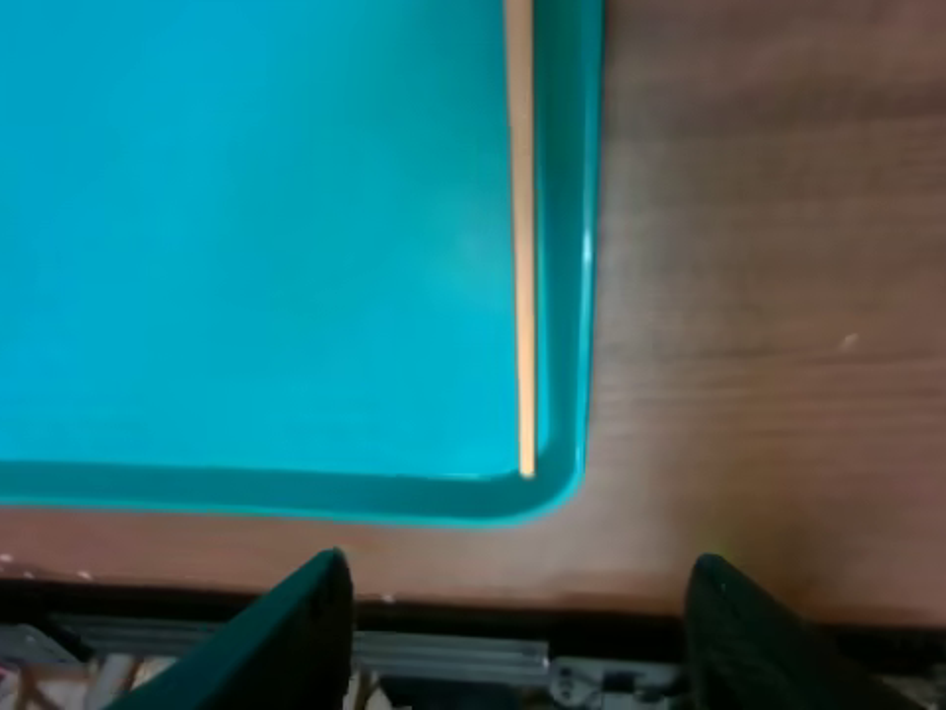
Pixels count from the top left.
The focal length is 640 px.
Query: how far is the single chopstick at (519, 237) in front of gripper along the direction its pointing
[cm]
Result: Roughly 11.3cm.
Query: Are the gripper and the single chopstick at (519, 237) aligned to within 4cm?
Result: Yes.
